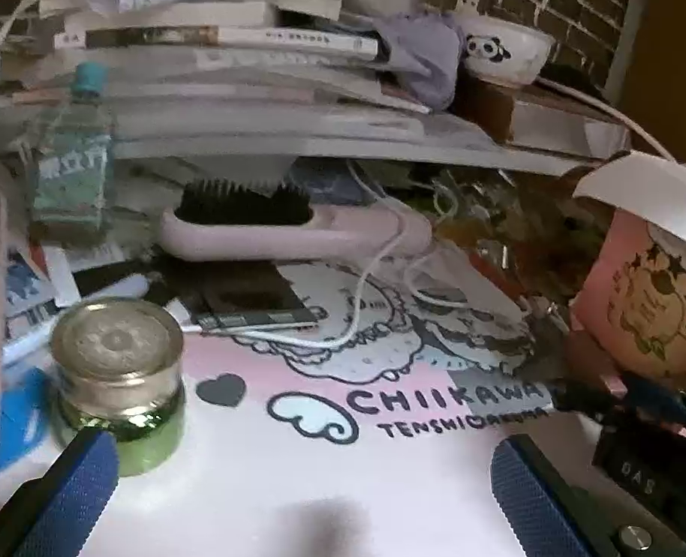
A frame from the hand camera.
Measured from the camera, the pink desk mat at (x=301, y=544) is 138 mm away.
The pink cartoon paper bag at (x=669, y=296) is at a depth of 250 mm.
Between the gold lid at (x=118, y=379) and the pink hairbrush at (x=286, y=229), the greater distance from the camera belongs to the pink hairbrush.
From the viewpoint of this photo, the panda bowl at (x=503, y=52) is 372 mm away.
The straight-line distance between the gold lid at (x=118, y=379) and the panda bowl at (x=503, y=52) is 408 mm.
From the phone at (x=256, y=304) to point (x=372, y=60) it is 230 mm.
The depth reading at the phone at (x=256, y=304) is 243 mm.
